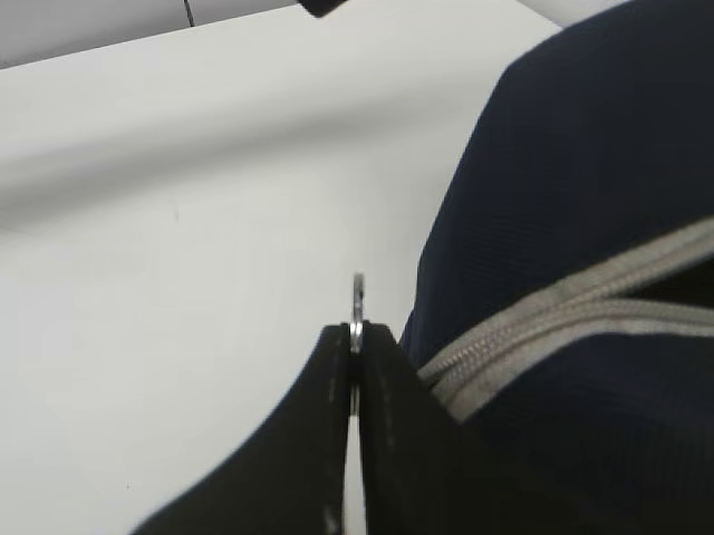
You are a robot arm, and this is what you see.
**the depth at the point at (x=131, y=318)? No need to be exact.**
34 centimetres.

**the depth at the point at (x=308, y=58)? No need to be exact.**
57 centimetres.

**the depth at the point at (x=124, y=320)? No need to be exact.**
34 centimetres.

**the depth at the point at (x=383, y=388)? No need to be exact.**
9 centimetres.

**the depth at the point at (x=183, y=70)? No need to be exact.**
57 centimetres.

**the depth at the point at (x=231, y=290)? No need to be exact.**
35 centimetres.

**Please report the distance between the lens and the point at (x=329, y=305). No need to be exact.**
34 centimetres.

